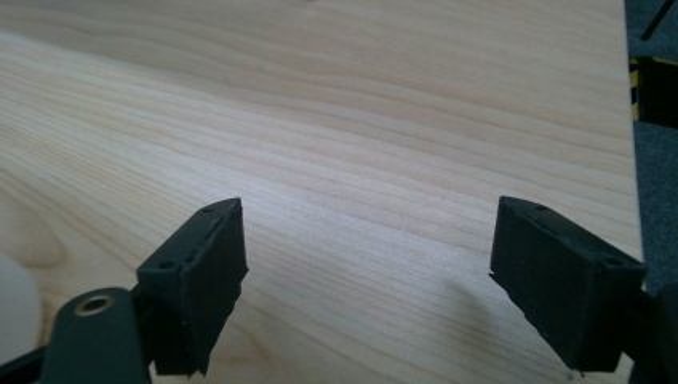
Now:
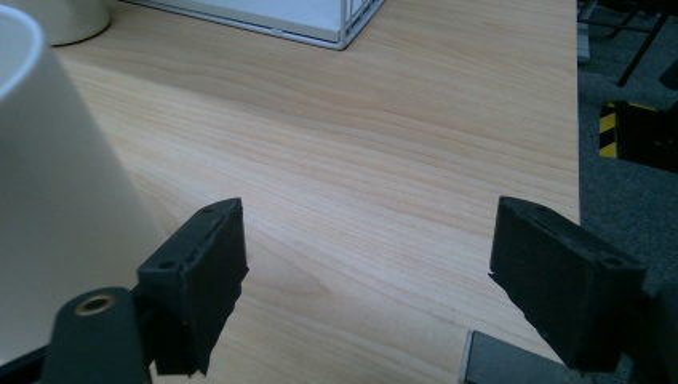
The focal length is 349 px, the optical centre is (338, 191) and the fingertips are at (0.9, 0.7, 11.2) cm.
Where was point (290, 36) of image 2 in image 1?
out of view
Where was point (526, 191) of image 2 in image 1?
[559, 186]
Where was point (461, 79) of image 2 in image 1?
[468, 30]
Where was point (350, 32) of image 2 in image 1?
out of view
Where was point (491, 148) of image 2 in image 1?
[510, 124]
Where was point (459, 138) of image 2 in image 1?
[465, 112]
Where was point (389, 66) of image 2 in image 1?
[373, 17]
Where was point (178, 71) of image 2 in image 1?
[97, 33]
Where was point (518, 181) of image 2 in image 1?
[548, 172]
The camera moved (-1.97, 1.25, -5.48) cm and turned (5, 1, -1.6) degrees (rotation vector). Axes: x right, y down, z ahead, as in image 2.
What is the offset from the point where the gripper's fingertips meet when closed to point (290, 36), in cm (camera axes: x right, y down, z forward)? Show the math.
Same point in image 1: out of view, so can't triangulate
Estimated depth ~ 28.4 cm
Right of the camera ~ -3.9 cm
Down from the camera ~ -12.8 cm
From the fingertips = (right, down, depth) - fingertips = (-3.9, -12.8, 28.4) - (0.9, 0.7, 11.2) = (-4.8, -13.5, 17.2) cm
Is that point where the fingertips would close? no
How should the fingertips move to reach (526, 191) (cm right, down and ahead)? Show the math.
Same point in image 1: (559, 186)
Lens distortion: small
With the camera's turn undone = (559, 186) rotated by (-5, -1, 1.6) degrees = (551, 222)
Shift in y = 222 - 191 = 31 px
Pixels from centre = 222 - 191 = 31 px
Depth = (focal length * move down - pixels from centre * move ahead) / shift = (349 * 1.25 - 31 * (-5.48)) / 31 = (436.25 - (-169.88)) / 31 = 606.13 / 31 = 19.6 cm
Right of the camera = (x - centre x) * depth / focal length = (526 - 338) * 19.6 / 349 = 10.6 cm
Down from the camera = (y - centre y) * depth / focal length = (191 - 191) * 19.6 / 349 = 0.0 cm
From the fingertips = (right, down, depth) - fingertips = (10.6, 0.0, 19.6) - (0.9, 0.7, 11.2) = (9.7, -0.7, 8.4) cm
Is that point where the fingertips would close? no
